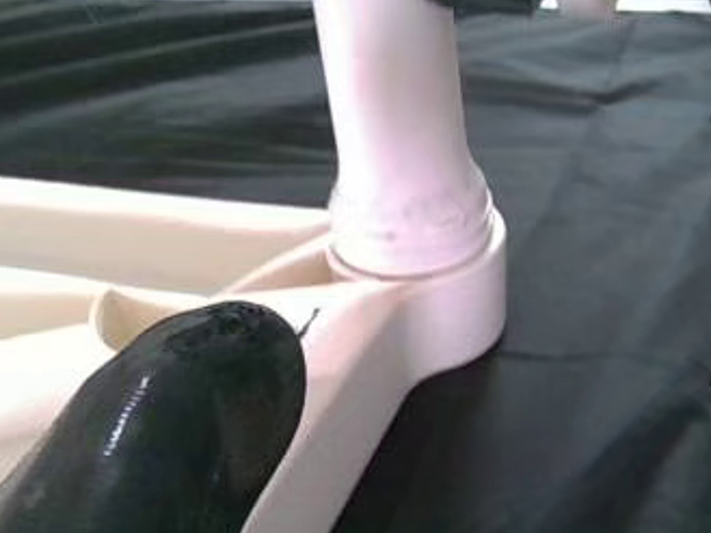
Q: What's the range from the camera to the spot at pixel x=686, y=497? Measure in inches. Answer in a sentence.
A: The camera is 8.6 inches from the spot at pixel x=686, y=497.
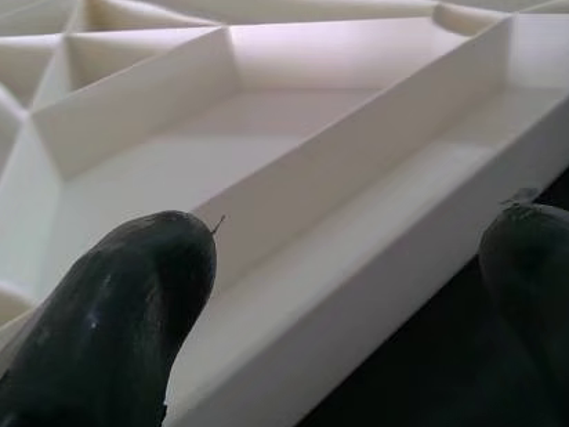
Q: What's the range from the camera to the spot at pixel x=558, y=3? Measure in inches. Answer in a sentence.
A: The camera is 9.4 inches from the spot at pixel x=558, y=3.
